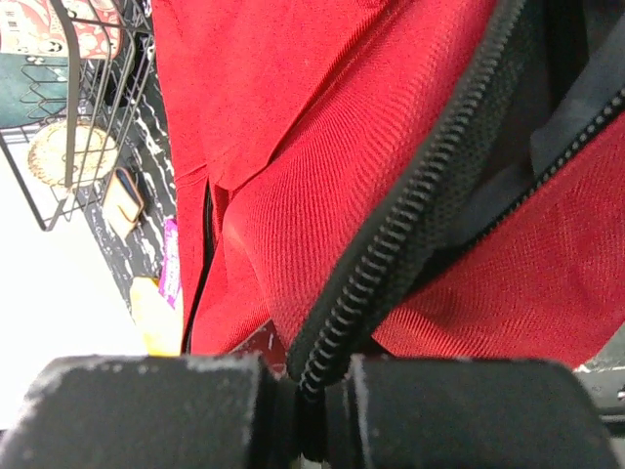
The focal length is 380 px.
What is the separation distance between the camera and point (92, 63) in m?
0.54

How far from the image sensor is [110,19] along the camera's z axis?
0.42m

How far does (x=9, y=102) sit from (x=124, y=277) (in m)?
0.35

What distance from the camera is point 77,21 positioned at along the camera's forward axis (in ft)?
1.23

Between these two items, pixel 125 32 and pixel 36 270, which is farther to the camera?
pixel 36 270

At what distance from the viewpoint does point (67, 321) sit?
0.74 meters

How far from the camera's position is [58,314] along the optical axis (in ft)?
2.43

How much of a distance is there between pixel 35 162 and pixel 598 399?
27.03 inches

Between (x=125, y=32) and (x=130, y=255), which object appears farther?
(x=130, y=255)

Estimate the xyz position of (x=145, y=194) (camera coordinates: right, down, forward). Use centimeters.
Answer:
(-26.0, -6.7, 58.0)

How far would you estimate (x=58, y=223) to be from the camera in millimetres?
798

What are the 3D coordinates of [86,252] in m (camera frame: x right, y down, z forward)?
(-0.491, 0.030, 0.809)

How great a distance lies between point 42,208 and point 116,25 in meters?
0.58

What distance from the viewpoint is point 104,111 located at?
1.773 feet

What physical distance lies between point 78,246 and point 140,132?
406 millimetres

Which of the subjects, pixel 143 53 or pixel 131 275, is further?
pixel 131 275

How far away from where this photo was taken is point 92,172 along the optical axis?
1.944 ft
